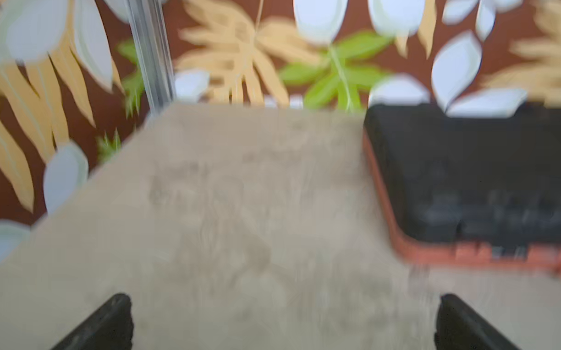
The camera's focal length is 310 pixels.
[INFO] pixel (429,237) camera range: 0.227 m.
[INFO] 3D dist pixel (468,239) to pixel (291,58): 0.361 m.
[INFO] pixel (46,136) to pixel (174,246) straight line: 0.215 m.
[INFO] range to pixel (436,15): 0.411 m.
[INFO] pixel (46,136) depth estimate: 0.353 m.
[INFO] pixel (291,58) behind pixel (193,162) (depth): 0.111 m.
